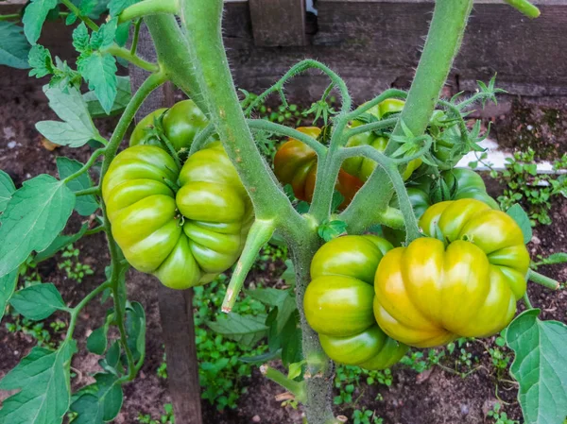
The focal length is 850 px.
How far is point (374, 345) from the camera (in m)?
0.52
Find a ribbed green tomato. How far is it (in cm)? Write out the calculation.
Position in the image: (452, 277)
Edge pixels: (384, 330), (516, 226)
Size in pixels = √((516 − 384)² + (330 − 226)²) = 168 px
Physical size ≈ 9.6 cm
Distance from the camera = focal length × physical size / size in pixels = 850 × 9.6 / 168 = 48.6 cm
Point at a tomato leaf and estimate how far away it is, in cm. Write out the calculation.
Position in the image: (70, 116)
Edge pixels: (55, 87), (78, 146)
Size in pixels = √((78 − 55)² + (146 − 87)²) = 63 px
Physical size ≈ 4.5 cm
Distance from the camera = focal length × physical size / size in pixels = 850 × 4.5 / 63 = 60.7 cm
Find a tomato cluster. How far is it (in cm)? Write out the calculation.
Position in the image: (176, 202)
Edge pixels: (151, 113), (198, 283)
Size in pixels = √((198 − 151)² + (283 − 113)²) = 176 px
Physical size ≈ 11.5 cm
Distance from the camera = focal length × physical size / size in pixels = 850 × 11.5 / 176 = 55.5 cm
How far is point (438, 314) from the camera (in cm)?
48.1
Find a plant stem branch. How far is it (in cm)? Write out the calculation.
Position in the image: (247, 260)
Edge pixels: (223, 312), (266, 221)
Size in pixels = √((266 − 223)² + (312 − 221)²) = 101 px
Physical size ≈ 5.8 cm
Distance from the camera = focal length × physical size / size in pixels = 850 × 5.8 / 101 = 48.8 cm
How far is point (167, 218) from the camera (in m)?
0.55
